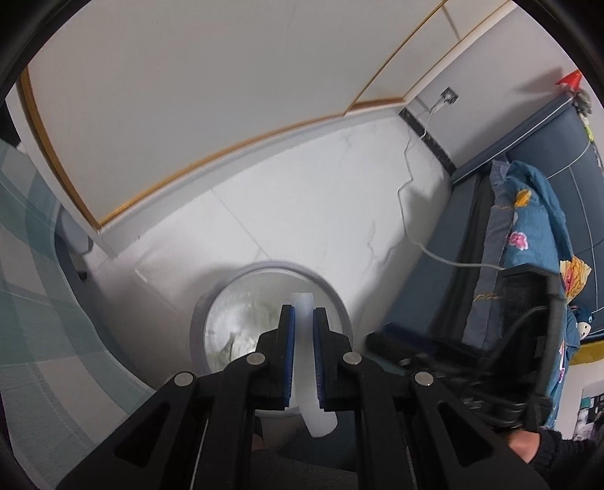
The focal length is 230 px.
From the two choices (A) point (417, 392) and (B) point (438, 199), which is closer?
(A) point (417, 392)

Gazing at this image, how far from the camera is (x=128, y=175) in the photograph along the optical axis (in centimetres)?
27.1

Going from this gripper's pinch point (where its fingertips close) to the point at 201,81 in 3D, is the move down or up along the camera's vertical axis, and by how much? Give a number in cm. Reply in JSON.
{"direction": "up", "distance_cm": 27.2}

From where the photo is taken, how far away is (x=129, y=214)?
0.334 meters

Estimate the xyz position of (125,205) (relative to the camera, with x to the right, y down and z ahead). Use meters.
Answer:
(-0.309, -0.092, 0.319)

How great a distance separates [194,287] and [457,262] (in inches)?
24.62

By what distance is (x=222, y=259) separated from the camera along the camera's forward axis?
19.67 inches

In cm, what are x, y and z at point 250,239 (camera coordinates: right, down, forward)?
(-11.9, -4.3, 54.1)

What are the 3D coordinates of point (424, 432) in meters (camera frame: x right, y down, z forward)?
(0.034, 0.048, 0.044)

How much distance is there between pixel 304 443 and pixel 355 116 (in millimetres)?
1039

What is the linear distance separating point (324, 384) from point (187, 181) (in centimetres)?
46.5

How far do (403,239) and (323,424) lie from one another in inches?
30.01

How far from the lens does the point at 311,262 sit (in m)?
0.588

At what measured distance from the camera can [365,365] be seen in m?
0.073

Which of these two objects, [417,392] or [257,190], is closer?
[417,392]

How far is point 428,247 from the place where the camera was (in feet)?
2.466

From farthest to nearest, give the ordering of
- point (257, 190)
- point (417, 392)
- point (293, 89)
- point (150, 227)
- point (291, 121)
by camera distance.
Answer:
point (257, 190), point (291, 121), point (150, 227), point (293, 89), point (417, 392)

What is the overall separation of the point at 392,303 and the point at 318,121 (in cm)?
59.2

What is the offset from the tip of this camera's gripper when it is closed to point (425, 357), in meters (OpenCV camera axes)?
(0.092, 0.039, 0.012)

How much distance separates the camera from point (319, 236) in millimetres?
621

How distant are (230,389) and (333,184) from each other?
2.335 feet

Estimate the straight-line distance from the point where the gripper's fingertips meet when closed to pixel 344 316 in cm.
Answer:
19.5

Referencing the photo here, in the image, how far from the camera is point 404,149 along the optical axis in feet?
3.313

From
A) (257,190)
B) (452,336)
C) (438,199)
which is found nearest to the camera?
(452,336)

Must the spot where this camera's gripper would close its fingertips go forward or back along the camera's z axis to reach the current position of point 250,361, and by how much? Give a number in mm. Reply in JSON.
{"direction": "back", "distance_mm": 56}

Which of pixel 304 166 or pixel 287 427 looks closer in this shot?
pixel 287 427

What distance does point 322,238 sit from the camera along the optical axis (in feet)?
2.046
